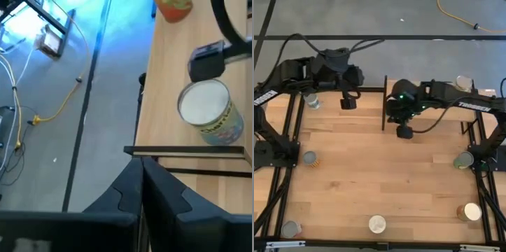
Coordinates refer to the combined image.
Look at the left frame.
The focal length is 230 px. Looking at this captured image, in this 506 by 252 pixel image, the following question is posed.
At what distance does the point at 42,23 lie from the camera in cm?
302.7

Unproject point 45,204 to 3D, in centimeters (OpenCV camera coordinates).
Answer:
(-72.9, 70.9, 200.3)

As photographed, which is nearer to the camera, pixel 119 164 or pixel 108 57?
pixel 119 164

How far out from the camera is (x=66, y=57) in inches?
108.25

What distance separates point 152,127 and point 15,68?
365.3 centimetres

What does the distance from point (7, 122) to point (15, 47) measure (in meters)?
1.602

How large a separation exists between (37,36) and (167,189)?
3.211 m

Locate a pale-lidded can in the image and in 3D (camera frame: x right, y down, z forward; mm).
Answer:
(209, 113), at (104, -16, 285)

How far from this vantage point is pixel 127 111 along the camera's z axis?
184.4 cm

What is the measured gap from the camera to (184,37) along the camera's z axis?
1.580 ft

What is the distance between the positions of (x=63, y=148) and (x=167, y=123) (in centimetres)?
185.5

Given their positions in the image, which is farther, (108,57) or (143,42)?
(108,57)

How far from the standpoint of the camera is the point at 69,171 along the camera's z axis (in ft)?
6.511

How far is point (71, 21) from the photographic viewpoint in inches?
118.36

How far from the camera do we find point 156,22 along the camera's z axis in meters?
0.546

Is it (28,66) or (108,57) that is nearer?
(108,57)

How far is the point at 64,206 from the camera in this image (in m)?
1.865

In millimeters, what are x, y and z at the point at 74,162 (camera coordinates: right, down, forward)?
(-457, 319, 1990)
